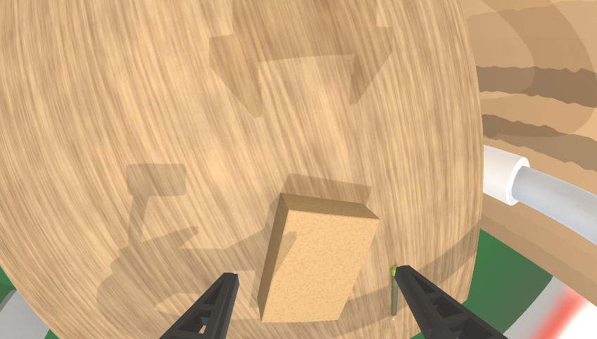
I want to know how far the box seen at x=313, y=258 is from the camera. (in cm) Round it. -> The distance from the camera to the box seen at x=313, y=258 is 22cm.
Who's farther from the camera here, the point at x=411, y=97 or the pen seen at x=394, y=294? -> Of the point at x=411, y=97 and the pen seen at x=394, y=294, the more remote from the camera is the pen seen at x=394, y=294.
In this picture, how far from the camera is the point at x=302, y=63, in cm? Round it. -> In this image, the depth of the point at x=302, y=63 is roughly 21cm.
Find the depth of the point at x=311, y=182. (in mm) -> From where the picture was taken, the point at x=311, y=182 is about 247mm away.
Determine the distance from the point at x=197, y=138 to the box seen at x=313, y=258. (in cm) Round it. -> As the crow flies, the point at x=197, y=138 to the box seen at x=313, y=258 is 15cm.
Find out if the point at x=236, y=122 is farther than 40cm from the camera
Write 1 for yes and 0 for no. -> 0
